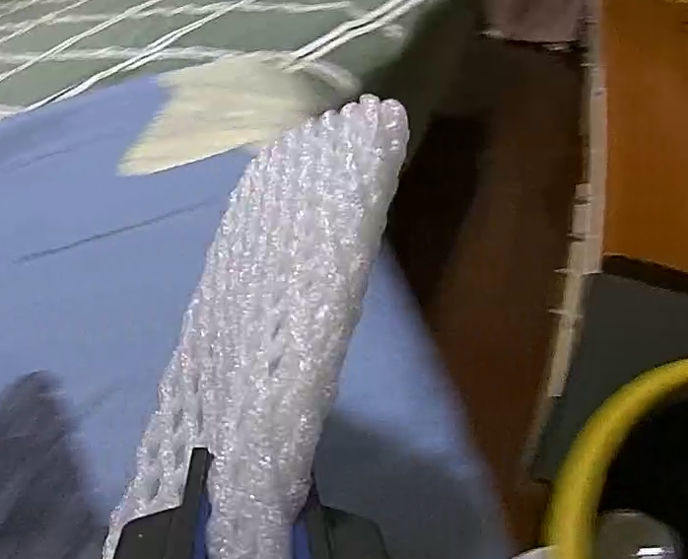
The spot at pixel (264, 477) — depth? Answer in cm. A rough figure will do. I'd say 10 centimetres.
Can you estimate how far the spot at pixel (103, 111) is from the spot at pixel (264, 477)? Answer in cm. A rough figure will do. Roughly 33 centimetres in a straight line.
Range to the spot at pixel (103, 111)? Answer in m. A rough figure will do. Roughly 0.37 metres.
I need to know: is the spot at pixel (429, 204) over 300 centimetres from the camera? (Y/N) N.
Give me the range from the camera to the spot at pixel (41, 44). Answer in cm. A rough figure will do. 126 centimetres or so.
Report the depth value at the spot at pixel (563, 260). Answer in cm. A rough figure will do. Estimated at 154 centimetres.
